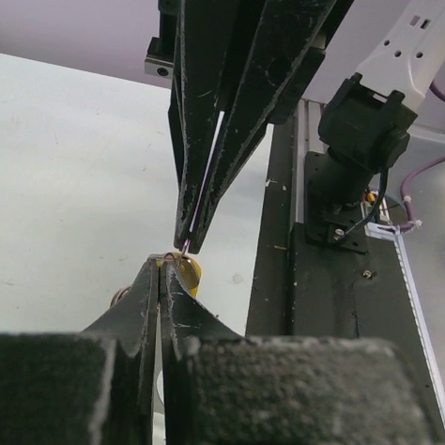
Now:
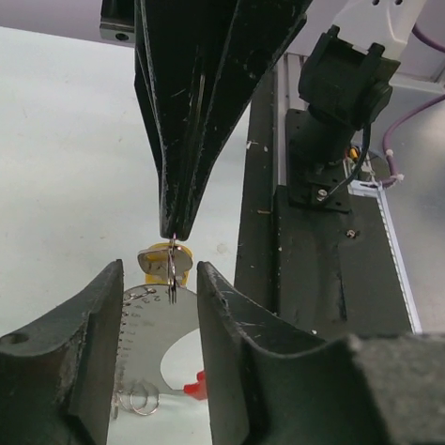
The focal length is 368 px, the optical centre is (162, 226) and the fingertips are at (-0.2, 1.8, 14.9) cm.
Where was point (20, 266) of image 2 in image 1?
[40, 280]
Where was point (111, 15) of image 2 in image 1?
[156, 52]
